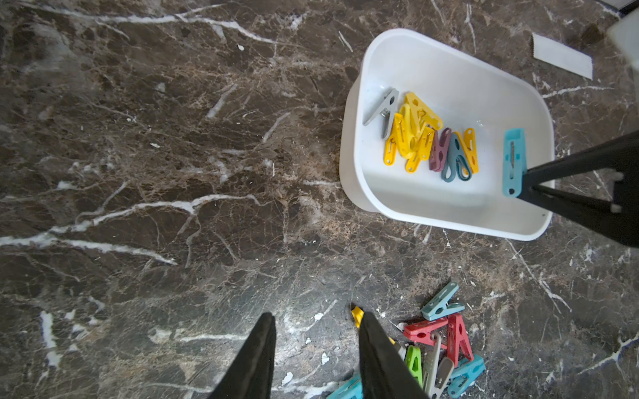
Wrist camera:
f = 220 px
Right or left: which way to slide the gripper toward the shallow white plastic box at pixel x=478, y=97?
In this image, the shallow white plastic box at pixel x=478, y=97 sits on the gripper's right.

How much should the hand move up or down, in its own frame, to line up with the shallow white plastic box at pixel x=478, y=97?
The TCP, moving up or down in the gripper's own frame to center on the shallow white plastic box at pixel x=478, y=97, needs to go 2.7 inches up.

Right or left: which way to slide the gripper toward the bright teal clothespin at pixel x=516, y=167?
In this image, the bright teal clothespin at pixel x=516, y=167 sits on the gripper's right.

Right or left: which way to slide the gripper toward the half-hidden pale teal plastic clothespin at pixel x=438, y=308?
In this image, the half-hidden pale teal plastic clothespin at pixel x=438, y=308 sits on the gripper's right.

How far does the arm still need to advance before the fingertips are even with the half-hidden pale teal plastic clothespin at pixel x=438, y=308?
Depth-wise, along the approach, the half-hidden pale teal plastic clothespin at pixel x=438, y=308 lies in front of the fingers by 4.4 inches.

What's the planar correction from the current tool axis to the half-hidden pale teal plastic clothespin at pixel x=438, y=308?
To center the half-hidden pale teal plastic clothespin at pixel x=438, y=308 on the tool axis, the gripper moves 5.5 inches to the right and 5.1 inches down.

